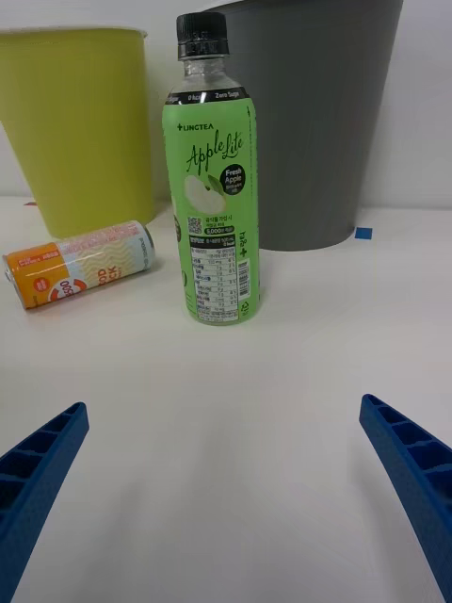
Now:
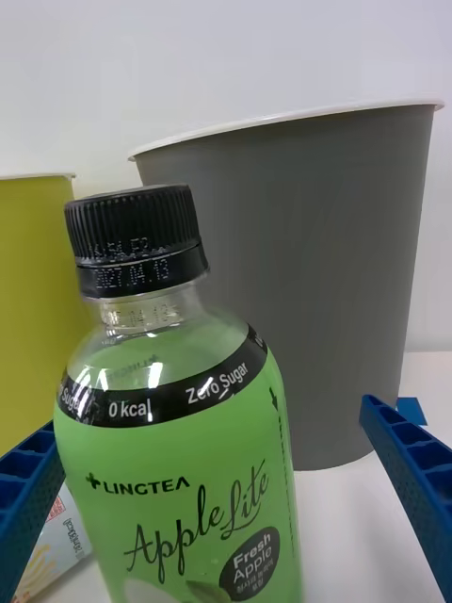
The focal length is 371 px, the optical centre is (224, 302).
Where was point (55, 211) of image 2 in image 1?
[134, 60]
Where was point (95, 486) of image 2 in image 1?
[180, 129]
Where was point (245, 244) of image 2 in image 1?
[258, 80]
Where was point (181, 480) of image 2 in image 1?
[210, 125]
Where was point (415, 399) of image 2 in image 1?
[371, 229]
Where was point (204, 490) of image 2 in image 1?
[218, 132]
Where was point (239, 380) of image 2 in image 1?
[235, 96]
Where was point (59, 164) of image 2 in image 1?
[132, 27]
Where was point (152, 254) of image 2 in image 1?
[208, 39]
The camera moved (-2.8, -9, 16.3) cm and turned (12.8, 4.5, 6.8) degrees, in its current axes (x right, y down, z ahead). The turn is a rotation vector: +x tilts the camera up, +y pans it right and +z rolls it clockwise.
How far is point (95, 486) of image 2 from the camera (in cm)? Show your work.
In image 1: (180, 129)
Lens distortion: small
With the camera's turn undone = (180, 129) rotated by (-12.8, -4.5, -6.8) degrees = (140, 228)
Parallax in y = 228 - 486 = -258 px
Pixels from centre = 228 - 302 = -74 px
Depth = (focal length * move down - pixels from centre * move ahead) / parallax = (371 * (-9) - (-74) * 16.3) / (-258) = (-3339 - (-1206.2)) / (-258) = -2132.8 / (-258) = 8.3 cm
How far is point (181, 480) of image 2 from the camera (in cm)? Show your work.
In image 1: (210, 125)
Lens distortion: small
With the camera's turn undone = (210, 125) rotated by (-12.8, -4.5, -6.8) degrees = (168, 222)
Parallax in y = 222 - 480 = -258 px
Pixels from centre = 222 - 302 = -80 px
Depth = (focal length * move down - pixels from centre * move ahead) / parallax = (371 * (-9) - (-80) * 16.3) / (-258) = (-3339 - (-1304)) / (-258) = -2035 / (-258) = 7.9 cm
